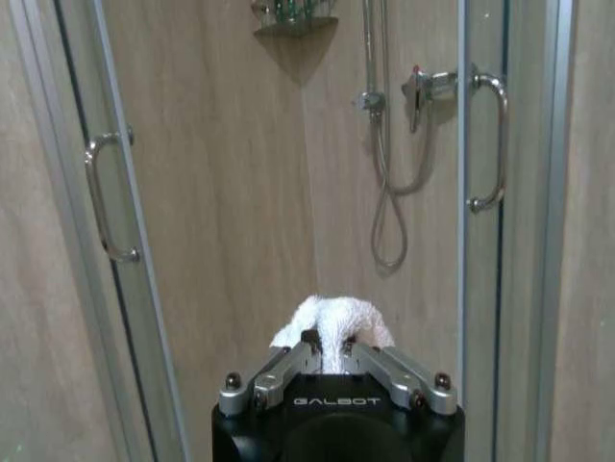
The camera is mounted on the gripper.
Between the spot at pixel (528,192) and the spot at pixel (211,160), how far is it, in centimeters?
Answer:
roughly 90.7 centimeters
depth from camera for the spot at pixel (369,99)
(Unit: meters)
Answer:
The spot at pixel (369,99) sits about 0.995 meters away.
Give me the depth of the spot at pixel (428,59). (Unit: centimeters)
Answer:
It's 88.2 centimeters away.
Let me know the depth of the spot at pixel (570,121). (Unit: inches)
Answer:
The depth is 27.1 inches.
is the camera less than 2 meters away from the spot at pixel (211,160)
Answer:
yes
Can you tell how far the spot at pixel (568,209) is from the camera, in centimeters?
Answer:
Maybe 71.8 centimeters.
